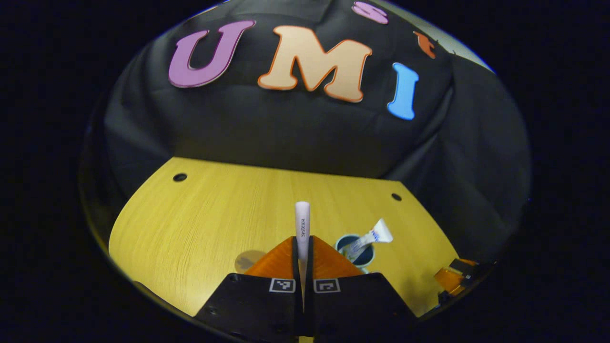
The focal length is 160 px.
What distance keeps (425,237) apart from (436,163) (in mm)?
426

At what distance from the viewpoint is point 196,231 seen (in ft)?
0.789

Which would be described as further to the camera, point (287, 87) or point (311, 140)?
point (311, 140)

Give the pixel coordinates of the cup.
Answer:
(357, 252)

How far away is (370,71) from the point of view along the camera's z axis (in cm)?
33.9

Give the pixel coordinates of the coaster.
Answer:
[247,260]

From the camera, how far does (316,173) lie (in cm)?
57.9

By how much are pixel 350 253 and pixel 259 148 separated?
1.386ft

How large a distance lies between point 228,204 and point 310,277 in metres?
0.333

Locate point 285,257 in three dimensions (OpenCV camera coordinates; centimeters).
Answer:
(-1.5, 6.8, 9.6)

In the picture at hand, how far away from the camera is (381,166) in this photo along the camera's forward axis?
0.592 m

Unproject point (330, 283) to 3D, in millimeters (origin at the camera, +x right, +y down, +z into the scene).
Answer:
(13, 64, 60)

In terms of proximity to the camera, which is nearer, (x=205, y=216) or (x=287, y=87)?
(x=205, y=216)

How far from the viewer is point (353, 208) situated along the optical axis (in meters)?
0.437

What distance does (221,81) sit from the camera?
0.302m

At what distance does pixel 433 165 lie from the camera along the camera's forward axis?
1.801ft

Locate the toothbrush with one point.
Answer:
(302, 224)

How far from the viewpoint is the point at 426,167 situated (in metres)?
0.585

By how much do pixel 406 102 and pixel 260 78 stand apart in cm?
50.7

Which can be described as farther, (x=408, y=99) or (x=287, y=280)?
(x=408, y=99)
